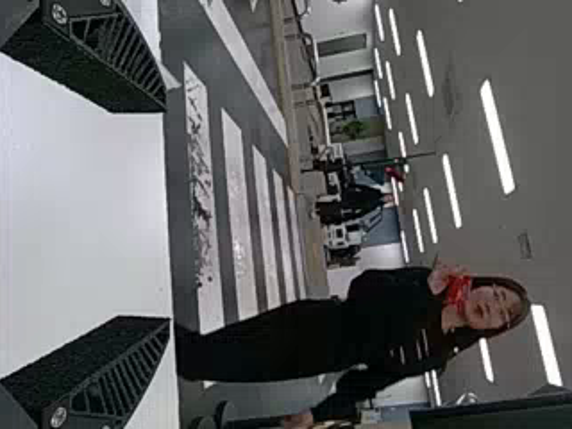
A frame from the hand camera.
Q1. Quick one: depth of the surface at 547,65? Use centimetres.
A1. About 289.9 centimetres from the camera.

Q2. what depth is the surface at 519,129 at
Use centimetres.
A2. Depth: 355.9 centimetres.

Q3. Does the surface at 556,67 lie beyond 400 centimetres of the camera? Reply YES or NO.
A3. NO

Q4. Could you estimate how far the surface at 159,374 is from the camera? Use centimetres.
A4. The surface at 159,374 sits about 61.4 centimetres away.

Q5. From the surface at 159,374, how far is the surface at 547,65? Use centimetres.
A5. Somewhere around 351.3 centimetres.

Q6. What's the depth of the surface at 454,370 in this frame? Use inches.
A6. Its depth is about 324.3 inches.

